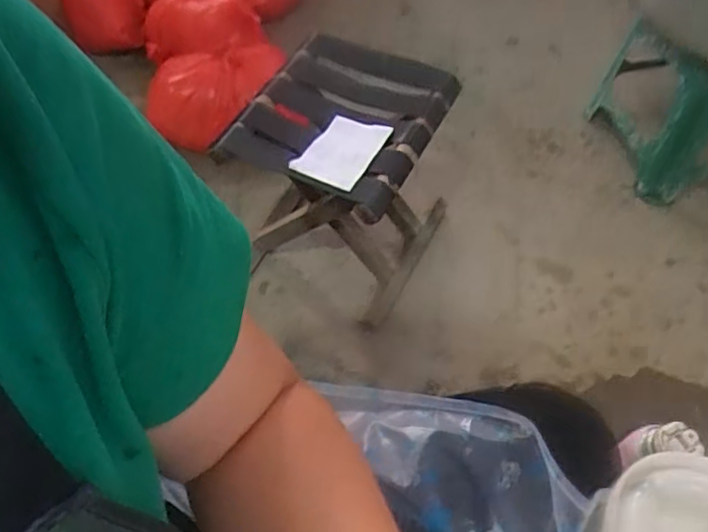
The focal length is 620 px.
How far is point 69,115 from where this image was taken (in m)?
0.19

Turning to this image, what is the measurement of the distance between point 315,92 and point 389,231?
0.28m

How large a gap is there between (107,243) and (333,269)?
0.87 m

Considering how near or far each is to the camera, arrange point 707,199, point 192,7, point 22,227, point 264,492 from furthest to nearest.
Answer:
point 192,7, point 707,199, point 264,492, point 22,227

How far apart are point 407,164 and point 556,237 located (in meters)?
0.53

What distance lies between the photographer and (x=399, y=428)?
1.501ft

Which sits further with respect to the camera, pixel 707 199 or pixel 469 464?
pixel 707 199

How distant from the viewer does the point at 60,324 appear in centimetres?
19.0

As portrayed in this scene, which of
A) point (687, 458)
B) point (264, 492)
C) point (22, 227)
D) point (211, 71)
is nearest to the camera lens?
point (22, 227)

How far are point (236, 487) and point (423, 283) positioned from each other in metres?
0.83

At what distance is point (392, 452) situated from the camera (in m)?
0.44

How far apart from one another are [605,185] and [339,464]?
3.466 feet

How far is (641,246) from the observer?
1221mm

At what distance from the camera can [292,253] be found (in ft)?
3.58

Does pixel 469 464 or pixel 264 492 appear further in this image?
pixel 469 464

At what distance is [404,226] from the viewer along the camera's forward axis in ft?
3.66

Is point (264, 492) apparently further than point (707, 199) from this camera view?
No

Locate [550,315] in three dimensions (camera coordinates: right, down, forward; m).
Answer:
(0.326, 0.082, 1.033)

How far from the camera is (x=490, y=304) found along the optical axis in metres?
1.10

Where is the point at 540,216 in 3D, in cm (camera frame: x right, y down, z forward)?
(37.0, -9.8, 123.8)

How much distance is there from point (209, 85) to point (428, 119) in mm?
608

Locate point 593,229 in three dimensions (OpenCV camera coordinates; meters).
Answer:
(0.469, -0.071, 1.219)

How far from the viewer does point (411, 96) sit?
37.23 inches
